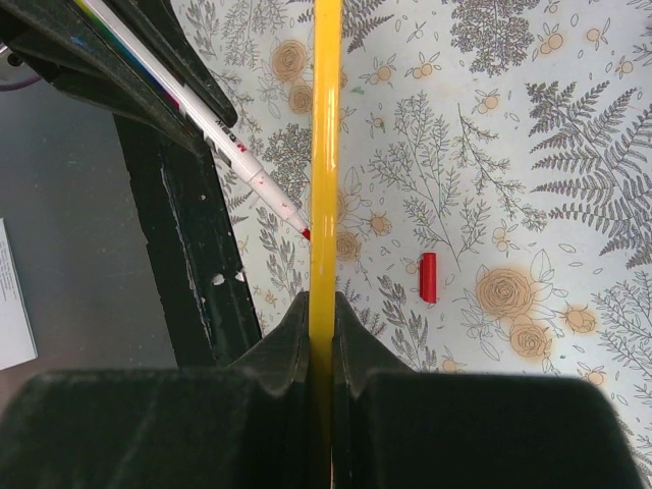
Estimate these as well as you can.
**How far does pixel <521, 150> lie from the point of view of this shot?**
The distance from the camera to pixel <521, 150> is 12.3 in.

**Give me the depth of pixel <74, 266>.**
Pixel <74, 266> appears at a camera distance of 20.6 in.

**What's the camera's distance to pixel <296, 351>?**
The depth at pixel <296, 351> is 3.5 in.

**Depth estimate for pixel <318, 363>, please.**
From the viewpoint of this photo, pixel <318, 363> is 3.9 in away.

